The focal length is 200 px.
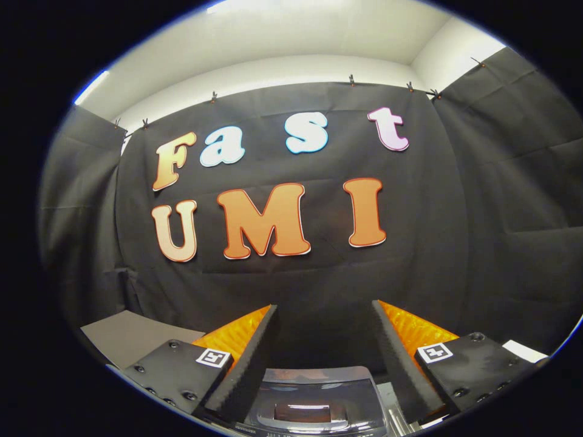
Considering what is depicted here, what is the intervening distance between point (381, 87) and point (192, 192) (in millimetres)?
1231

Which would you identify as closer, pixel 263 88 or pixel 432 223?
pixel 432 223

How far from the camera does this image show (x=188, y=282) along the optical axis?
830 mm

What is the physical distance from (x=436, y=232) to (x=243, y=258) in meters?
0.85

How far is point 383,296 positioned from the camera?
71.2 cm

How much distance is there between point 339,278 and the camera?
2.424ft

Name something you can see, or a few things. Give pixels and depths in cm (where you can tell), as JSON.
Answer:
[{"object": "lit ceiling", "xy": [319, 25]}, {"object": "white room wall", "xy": [294, 67]}, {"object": "flat grey panel", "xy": [124, 336]}, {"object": "washing machine", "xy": [319, 394]}, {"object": "black cloth wall", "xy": [477, 243], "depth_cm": 61.1}]

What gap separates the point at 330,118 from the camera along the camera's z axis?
84.0cm

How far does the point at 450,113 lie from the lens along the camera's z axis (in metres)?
0.70

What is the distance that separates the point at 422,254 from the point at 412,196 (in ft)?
0.99

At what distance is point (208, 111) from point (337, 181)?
3.024ft

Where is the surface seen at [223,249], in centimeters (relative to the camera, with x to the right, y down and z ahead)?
(-29.5, 14.6, 81.5)

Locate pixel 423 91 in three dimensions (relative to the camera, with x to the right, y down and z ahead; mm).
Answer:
(794, -979, 814)

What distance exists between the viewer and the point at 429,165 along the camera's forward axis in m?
0.75

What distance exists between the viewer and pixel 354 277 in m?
0.73

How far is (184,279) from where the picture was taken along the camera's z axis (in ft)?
2.74

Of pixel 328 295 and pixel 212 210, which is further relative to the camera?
pixel 212 210
